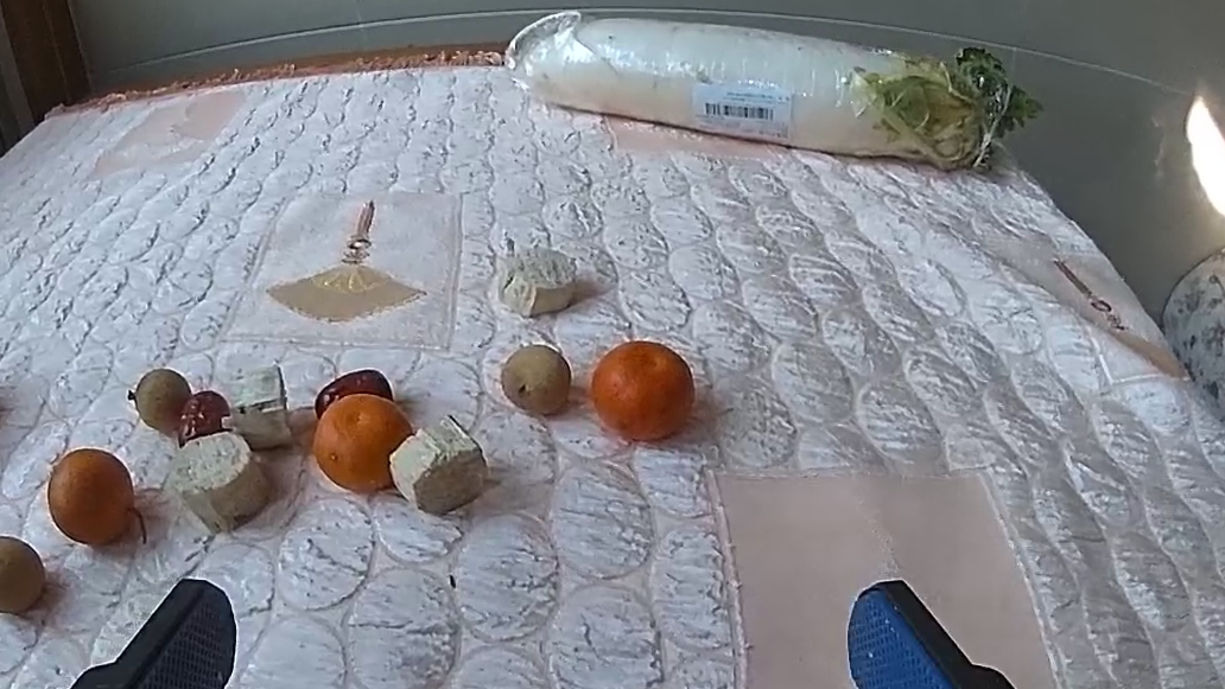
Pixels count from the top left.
Prompt: Is the breadth of the orange at [640, 387] smaller than 0.015 m? (yes/no)
Response: no

Prompt: How far is the tan fruit at [6, 574] from me, looking through this camera?
Response: Its depth is about 0.187 m.

